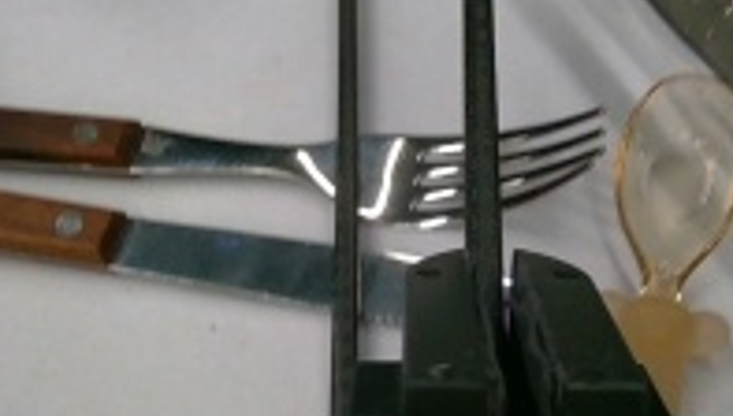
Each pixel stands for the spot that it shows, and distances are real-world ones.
d(pixel <120, 351>, pixel <682, 195>)	12.5 centimetres
d(pixel <5, 310>, pixel <385, 61>)	10.5 centimetres
d(pixel <321, 224>, pixel <135, 213>)	4.3 centimetres
pixel <120, 351> depth estimate	17.0 centimetres
